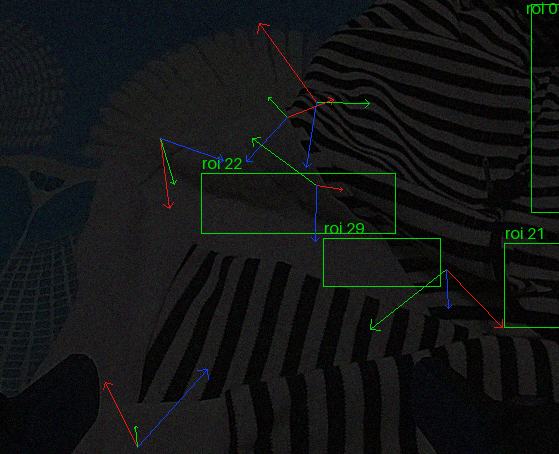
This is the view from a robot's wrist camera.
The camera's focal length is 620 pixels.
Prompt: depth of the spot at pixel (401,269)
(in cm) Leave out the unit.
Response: 32.1

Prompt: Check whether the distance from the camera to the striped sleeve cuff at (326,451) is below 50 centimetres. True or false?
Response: True.

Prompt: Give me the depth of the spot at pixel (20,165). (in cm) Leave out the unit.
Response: 36.7

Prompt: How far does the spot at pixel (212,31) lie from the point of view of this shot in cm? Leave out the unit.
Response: 45.0

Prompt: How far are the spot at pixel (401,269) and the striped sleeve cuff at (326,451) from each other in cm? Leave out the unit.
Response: 11.0

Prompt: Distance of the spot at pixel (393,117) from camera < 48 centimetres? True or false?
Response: True.

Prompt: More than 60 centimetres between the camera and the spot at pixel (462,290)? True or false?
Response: False.

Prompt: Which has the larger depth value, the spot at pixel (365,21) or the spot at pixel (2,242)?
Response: spot at pixel (365,21)

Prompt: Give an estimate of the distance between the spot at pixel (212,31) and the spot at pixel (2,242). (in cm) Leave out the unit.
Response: 22.6

